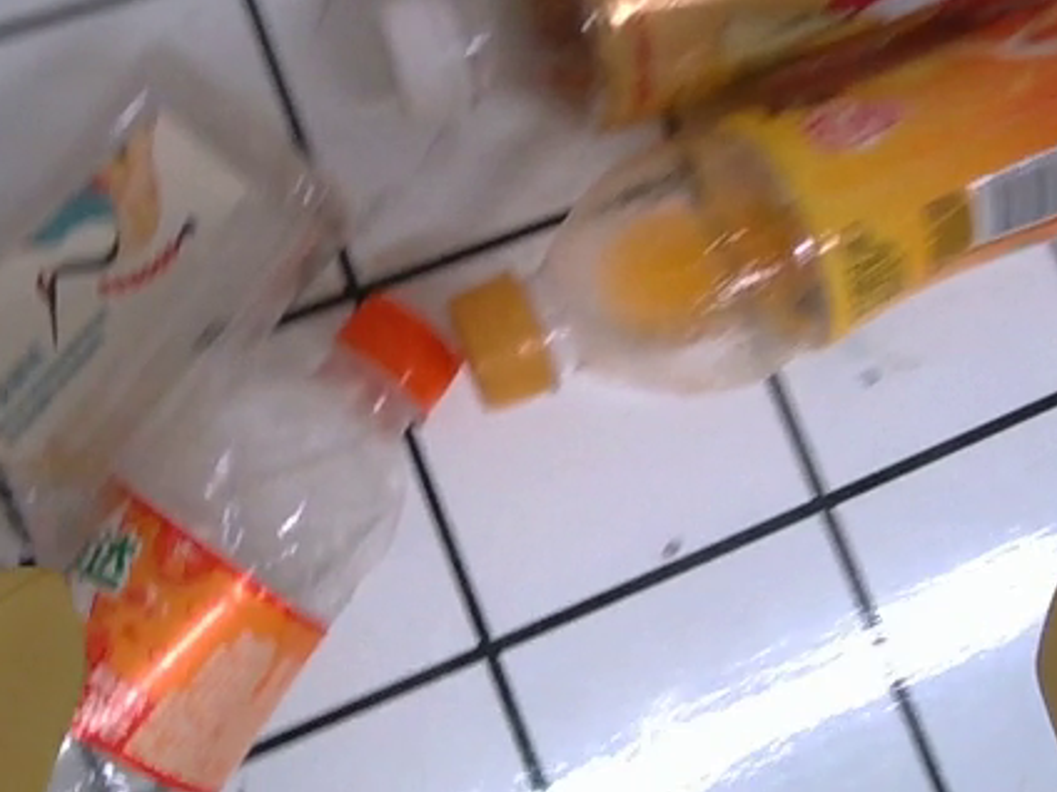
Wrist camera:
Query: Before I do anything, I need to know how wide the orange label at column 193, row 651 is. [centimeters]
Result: Around 4.5 centimeters, I'd say.
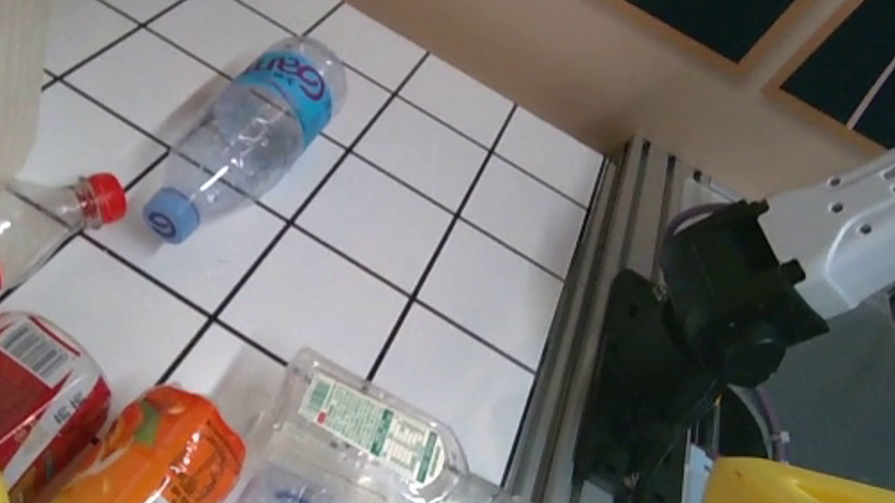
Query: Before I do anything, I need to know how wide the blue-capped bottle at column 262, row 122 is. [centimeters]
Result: Around 6.4 centimeters, I'd say.
